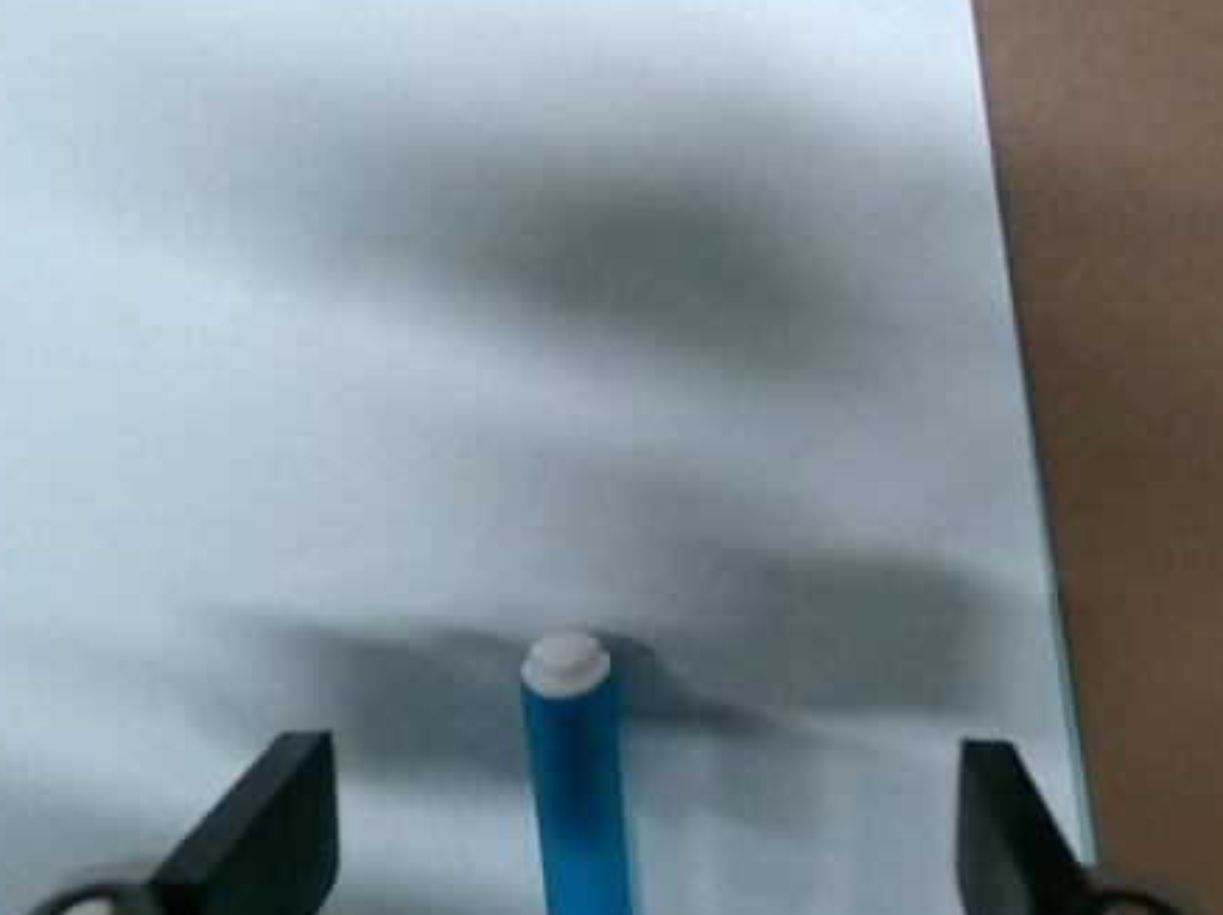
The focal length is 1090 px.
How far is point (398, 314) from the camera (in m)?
0.176
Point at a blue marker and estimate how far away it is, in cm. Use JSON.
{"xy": [569, 684], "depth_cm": 18.1}
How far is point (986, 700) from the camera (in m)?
0.193
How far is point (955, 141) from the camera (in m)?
0.170
